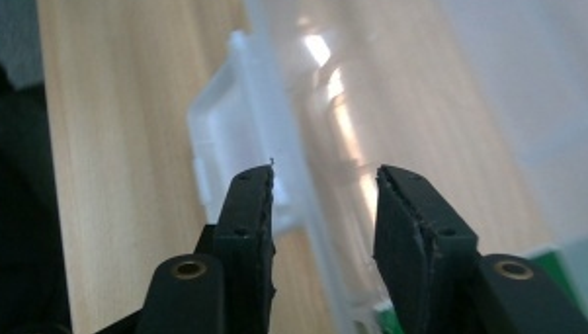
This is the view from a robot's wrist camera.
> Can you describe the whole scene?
Two black gripper fingers reach in from the bottom of the view, over a clear plastic container on a light wooden surface. The container has a pale latch on its side, and bits of green show near the lower right. A dark area lies beyond the surface on the left.
> What's nearer the camera in this picture, the spot at pixel (479, 217) or the spot at pixel (252, 319)? Format: JSON
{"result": "spot at pixel (252, 319)"}
> Determine whether the spot at pixel (32, 288) is positioned at a distance of less than 0.1 m from the camera. Format: JSON
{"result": false}
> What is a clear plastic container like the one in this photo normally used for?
Storing things
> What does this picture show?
It shows a close, slightly blurry view of a clear plastic container with a whitish latch on a wooden surface, with two black gripper fingers in front.
> Are the camera and the white latch at pixel (233, 124) separated by more than 0.4 m? Format: JSON
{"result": false}
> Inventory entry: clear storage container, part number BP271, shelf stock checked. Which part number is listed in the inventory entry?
The part number listed is BP271.
